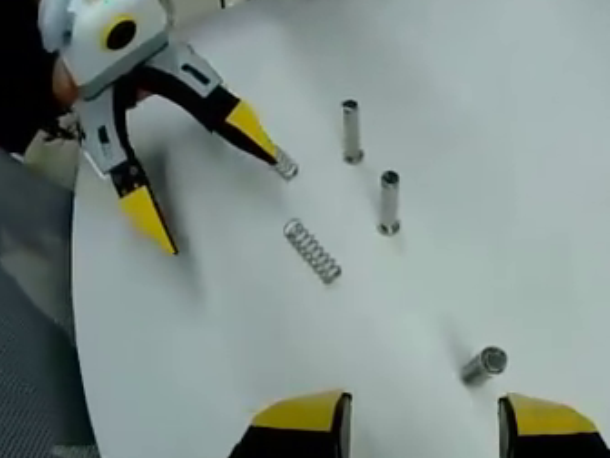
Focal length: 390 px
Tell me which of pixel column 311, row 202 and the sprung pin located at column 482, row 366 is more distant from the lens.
Pixel column 311, row 202.

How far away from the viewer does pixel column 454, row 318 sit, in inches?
About 9.2 in.

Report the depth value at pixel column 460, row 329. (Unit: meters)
About 0.229 m.

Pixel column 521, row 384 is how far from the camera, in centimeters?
About 20.2 cm.

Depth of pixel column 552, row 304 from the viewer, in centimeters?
About 22.3 cm.

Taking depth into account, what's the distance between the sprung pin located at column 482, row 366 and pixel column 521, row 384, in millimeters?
About 65 mm.

